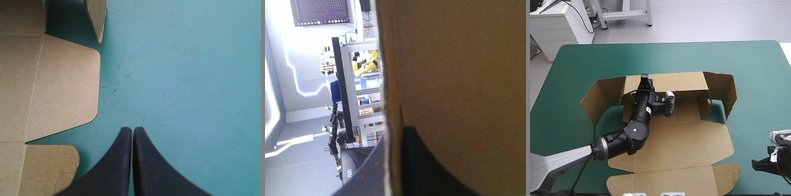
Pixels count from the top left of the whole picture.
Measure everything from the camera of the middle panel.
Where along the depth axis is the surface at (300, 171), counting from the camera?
The depth of the surface at (300, 171) is 405.6 cm.

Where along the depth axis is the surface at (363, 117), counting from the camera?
The depth of the surface at (363, 117) is 192.6 cm.

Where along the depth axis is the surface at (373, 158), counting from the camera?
The depth of the surface at (373, 158) is 8.8 cm.

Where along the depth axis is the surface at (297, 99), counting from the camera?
The depth of the surface at (297, 99) is 525.1 cm.

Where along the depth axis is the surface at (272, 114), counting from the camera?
The depth of the surface at (272, 114) is 493.9 cm.

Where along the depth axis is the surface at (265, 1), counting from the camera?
The depth of the surface at (265, 1) is 450.5 cm.

